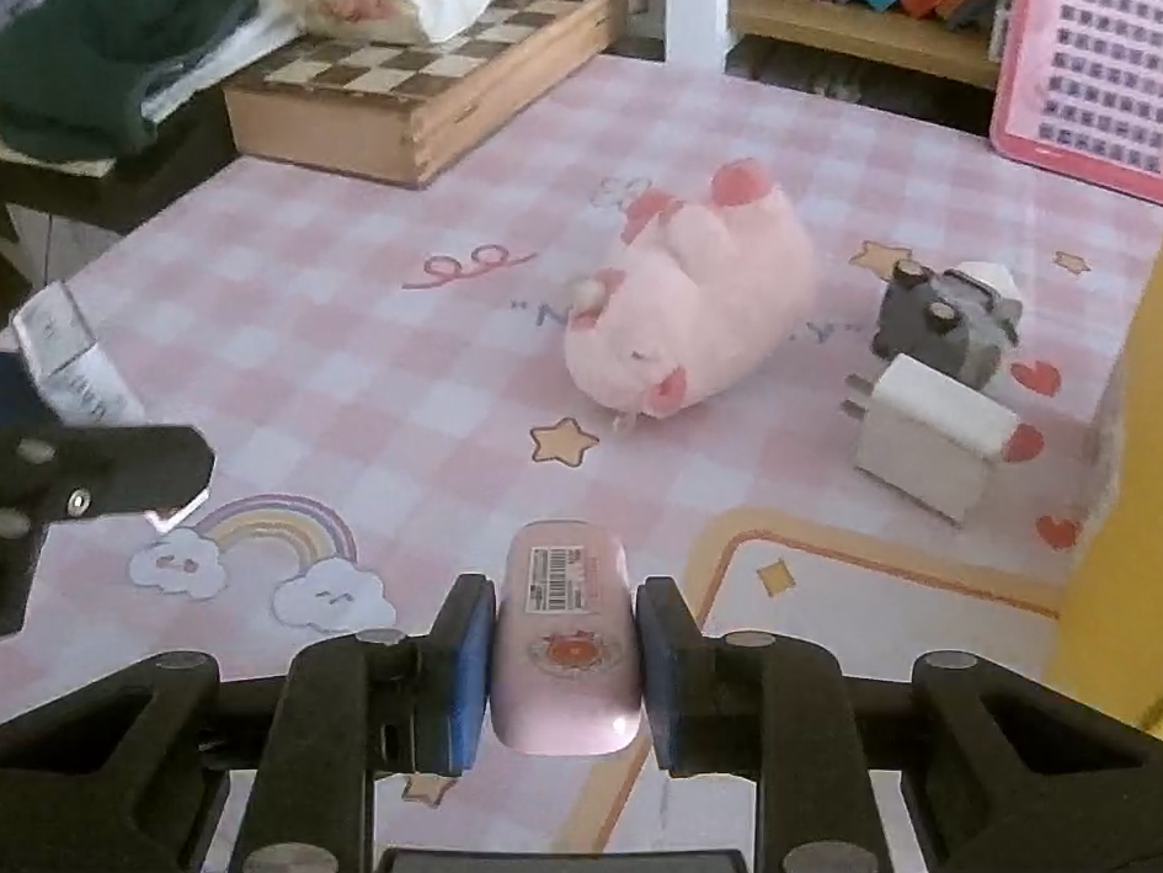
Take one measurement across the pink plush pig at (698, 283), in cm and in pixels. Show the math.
Real size ≈ 10.1 cm
Edge pixels: (565, 350), (804, 230)
Size in the image = √((804 - 565)² + (350 - 230)²) = 267 px
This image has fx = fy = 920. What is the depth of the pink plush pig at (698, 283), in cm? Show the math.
Distance from the camera = focal length × real size / size in the image = 920 × 10.1 / 267 = 34.8 cm
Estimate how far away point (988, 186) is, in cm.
50.2
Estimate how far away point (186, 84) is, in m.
0.557
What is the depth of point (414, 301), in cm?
42.7
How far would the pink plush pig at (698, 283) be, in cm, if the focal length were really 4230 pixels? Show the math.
Distance from the camera = focal length × real size / size in the image = 4230 × 10.1 / 267 = 160.0 cm
